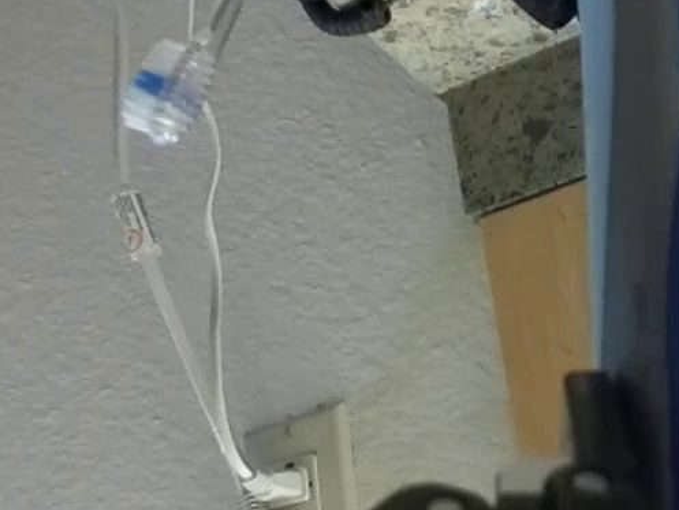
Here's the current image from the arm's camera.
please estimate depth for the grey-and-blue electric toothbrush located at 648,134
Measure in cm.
Somewhere near 15.9cm.
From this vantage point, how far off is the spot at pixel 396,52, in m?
The camera is 0.519m from the spot at pixel 396,52.
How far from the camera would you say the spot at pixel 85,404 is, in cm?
Maybe 65.9cm.
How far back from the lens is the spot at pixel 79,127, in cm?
It's roughly 74.6cm from the lens.
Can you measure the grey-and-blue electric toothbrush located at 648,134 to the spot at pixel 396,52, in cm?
Best guess: 37.0cm.
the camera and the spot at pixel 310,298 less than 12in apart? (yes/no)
No.
